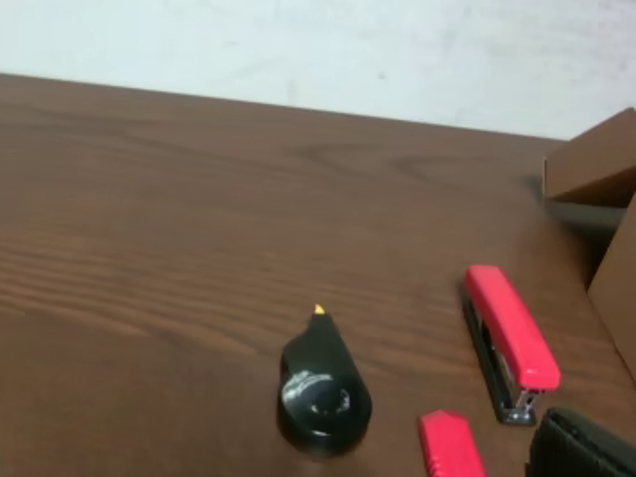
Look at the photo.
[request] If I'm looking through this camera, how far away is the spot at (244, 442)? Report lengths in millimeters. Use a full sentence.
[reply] In camera coordinates, the spot at (244, 442) has a depth of 281mm.
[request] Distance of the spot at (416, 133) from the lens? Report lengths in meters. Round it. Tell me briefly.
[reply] The depth of the spot at (416, 133) is 0.59m.
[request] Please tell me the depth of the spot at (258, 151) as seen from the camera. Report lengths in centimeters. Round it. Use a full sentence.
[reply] The estimated depth of the spot at (258, 151) from the camera is 53cm.
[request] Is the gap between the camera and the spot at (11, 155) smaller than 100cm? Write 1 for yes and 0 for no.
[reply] 1
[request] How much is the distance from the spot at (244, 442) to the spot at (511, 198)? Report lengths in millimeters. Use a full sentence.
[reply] The distance separating the spot at (244, 442) and the spot at (511, 198) is roughly 328mm.
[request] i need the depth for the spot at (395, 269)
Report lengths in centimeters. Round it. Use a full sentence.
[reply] The camera sees the spot at (395, 269) at a depth of 41cm.
